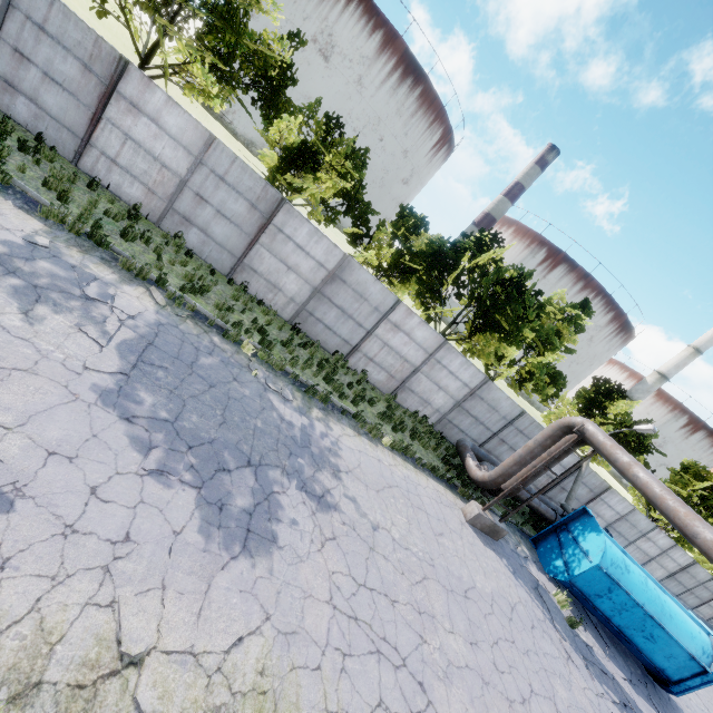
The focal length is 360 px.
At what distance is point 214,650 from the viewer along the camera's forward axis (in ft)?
14.8

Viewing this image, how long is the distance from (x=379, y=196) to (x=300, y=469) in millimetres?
78000

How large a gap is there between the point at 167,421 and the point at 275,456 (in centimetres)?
244

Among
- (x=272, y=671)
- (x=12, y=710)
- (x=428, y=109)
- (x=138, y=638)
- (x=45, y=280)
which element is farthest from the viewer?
(x=428, y=109)

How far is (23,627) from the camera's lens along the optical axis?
11.6 feet

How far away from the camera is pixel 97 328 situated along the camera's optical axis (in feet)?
23.3

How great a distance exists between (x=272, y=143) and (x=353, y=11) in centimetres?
6016

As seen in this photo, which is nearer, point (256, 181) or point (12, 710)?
point (12, 710)

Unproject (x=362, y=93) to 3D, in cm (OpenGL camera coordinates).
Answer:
(108, 4647, -6288)

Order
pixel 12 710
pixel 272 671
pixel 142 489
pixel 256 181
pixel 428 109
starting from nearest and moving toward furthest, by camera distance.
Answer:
1. pixel 12 710
2. pixel 272 671
3. pixel 142 489
4. pixel 256 181
5. pixel 428 109

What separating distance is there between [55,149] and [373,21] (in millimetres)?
68997

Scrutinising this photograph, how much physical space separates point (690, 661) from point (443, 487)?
10390mm

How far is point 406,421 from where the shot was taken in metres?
16.0

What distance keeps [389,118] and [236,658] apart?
78570mm

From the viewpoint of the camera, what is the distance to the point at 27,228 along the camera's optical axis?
785cm

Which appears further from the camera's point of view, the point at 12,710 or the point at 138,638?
the point at 138,638

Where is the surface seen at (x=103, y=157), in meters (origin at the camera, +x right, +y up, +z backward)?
(-8.34, 6.54, -11.73)

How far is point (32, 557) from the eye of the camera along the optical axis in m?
3.96

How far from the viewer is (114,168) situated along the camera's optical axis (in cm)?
1189

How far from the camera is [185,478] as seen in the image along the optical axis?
6027 mm

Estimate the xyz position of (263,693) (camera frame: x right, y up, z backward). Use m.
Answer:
(-1.18, -4.28, -4.53)

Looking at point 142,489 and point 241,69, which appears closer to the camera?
point 142,489

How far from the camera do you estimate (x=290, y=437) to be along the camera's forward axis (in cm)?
898
